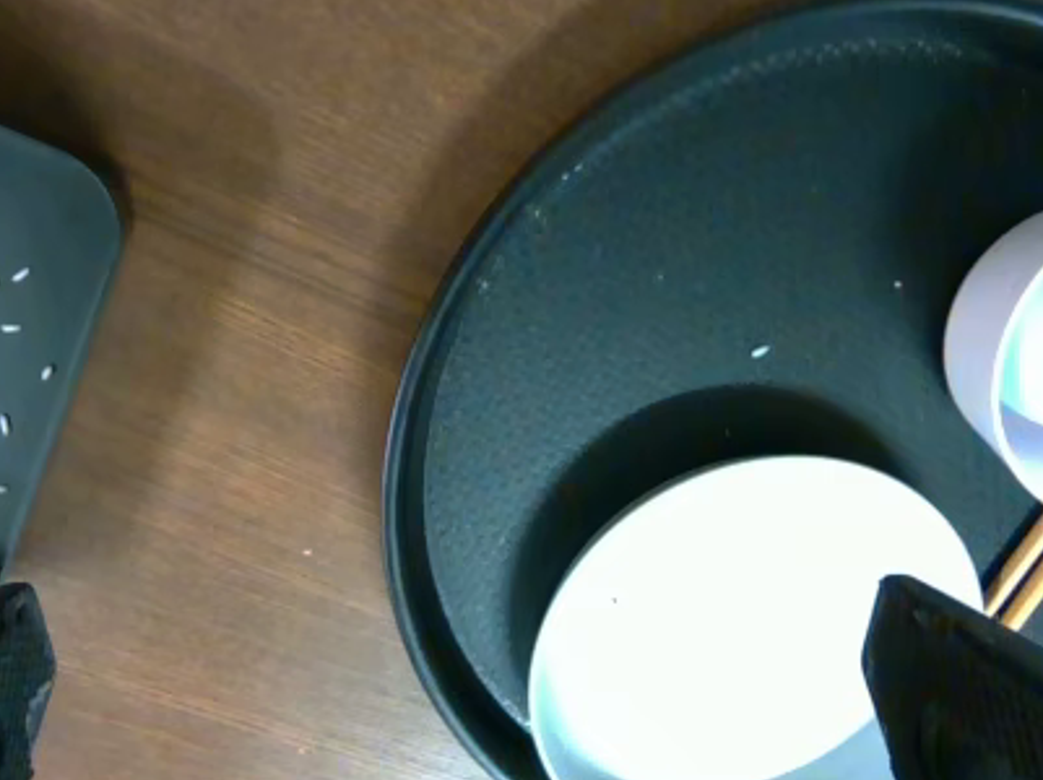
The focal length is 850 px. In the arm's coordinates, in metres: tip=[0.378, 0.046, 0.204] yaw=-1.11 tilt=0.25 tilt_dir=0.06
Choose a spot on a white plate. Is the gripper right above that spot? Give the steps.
White plate: pixel (703, 635)
Spot straight below the gripper: (406, 286)
Gap right in the image ≈ 0.121 m
Gap up in the image ≈ -0.147 m
Image right, in the arm's axes = (cos(yaw), sin(yaw)) = (cos(-1.11), sin(-1.11)) = (0.445, -0.896)
Image up, in the arm's axes = (-sin(yaw), cos(yaw)) = (0.896, 0.445)
Move = gap right × image right + gap up × image up = 0.121 × (0.445, -0.896) + (-0.147) × (0.896, 0.445) = (-0.078, -0.174) m
New position = tip + move = (0.378, 0.046) + (-0.078, -0.174) = (0.300, -0.128) m
Length of the move = √((-0.078)² + (-0.174)²) = 0.191 m
Lined up (within 0.02 m)? 0.191 ≥ 0.02, so no
